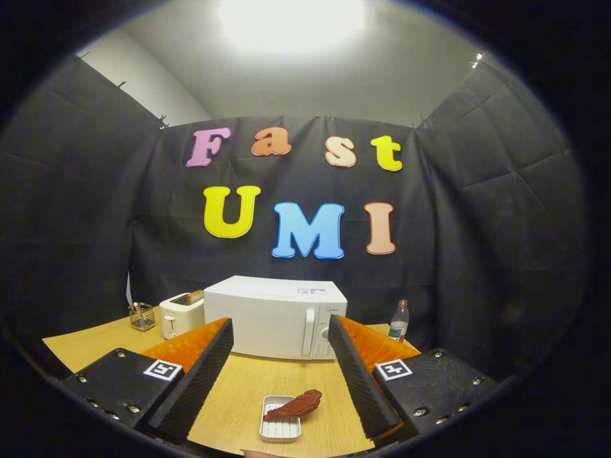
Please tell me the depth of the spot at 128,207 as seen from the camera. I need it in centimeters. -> 85.1
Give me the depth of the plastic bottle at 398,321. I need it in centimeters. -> 55.6
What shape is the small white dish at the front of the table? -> It is a rectangle with rounded corners.
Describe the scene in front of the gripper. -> A wooden table holds a white microwave, a toaster, a wire mesh holder, a bottle and a small white dish with a reddish-brown food-like item on it. Black cloth hangs behind the table with large colourful letters on it. The two jaws of the gripper reach in from the left and right.
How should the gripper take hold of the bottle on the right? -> Close the jaws gently around the middle of its body and keep it upright so it doesn't get crushed or tip over.
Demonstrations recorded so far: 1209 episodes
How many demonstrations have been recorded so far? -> So far, 1209 episodes have been recorded.
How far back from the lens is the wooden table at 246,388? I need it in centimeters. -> 32.3
